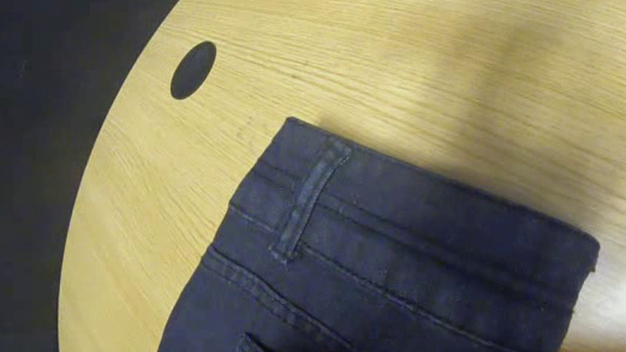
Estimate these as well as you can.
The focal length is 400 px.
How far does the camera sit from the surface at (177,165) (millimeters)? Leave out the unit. 267
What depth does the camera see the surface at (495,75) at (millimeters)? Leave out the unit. 147
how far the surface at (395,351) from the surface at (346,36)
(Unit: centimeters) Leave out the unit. 18.2
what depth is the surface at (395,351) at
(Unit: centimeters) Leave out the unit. 12.8
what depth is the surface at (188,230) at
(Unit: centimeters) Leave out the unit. 23.9
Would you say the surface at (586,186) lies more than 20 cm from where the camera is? nope
